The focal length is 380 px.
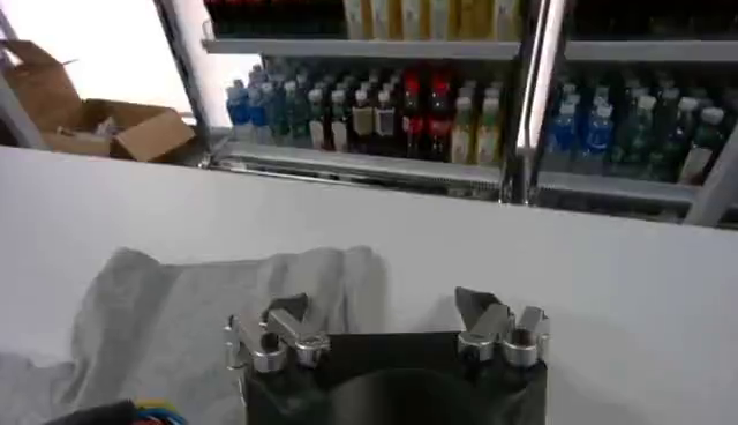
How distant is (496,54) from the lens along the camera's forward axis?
0.893m

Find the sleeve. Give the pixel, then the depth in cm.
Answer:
(197, 305), 23.6 cm

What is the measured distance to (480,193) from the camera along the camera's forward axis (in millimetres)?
1072

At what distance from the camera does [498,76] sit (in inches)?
43.59

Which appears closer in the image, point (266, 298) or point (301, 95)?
point (266, 298)

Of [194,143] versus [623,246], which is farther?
[194,143]

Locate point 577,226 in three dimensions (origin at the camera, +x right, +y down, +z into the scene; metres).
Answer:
(0.143, 0.005, 0.268)

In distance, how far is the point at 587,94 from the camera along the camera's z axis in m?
0.992

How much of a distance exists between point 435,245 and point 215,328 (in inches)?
5.84

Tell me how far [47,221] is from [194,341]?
0.215 metres

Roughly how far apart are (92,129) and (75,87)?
1.091 ft

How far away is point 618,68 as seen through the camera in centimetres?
100.4

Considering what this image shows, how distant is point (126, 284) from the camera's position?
0.781 ft

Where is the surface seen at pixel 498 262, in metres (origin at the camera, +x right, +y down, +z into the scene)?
(0.081, 0.028, 0.247)

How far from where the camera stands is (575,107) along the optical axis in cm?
94.7

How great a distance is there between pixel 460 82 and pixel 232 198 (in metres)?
0.920

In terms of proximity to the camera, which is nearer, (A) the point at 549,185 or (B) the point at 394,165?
(A) the point at 549,185

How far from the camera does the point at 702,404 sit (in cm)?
17.2
